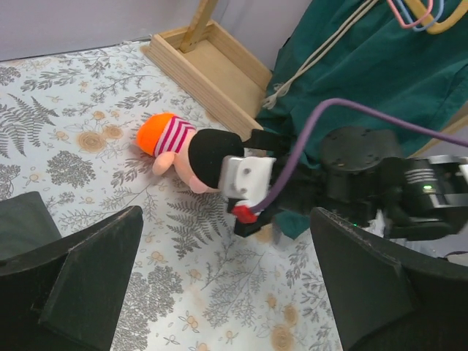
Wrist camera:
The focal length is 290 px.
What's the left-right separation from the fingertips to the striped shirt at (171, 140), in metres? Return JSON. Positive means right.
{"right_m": -0.085}
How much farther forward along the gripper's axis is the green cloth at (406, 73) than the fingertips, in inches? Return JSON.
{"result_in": 11.4}
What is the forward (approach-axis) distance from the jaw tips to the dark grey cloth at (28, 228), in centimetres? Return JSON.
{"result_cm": 8.2}
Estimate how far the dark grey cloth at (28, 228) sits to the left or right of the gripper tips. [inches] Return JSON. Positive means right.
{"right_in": -9.1}
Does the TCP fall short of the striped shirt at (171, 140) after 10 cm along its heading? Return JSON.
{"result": true}
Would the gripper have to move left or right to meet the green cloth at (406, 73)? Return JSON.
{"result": "right"}
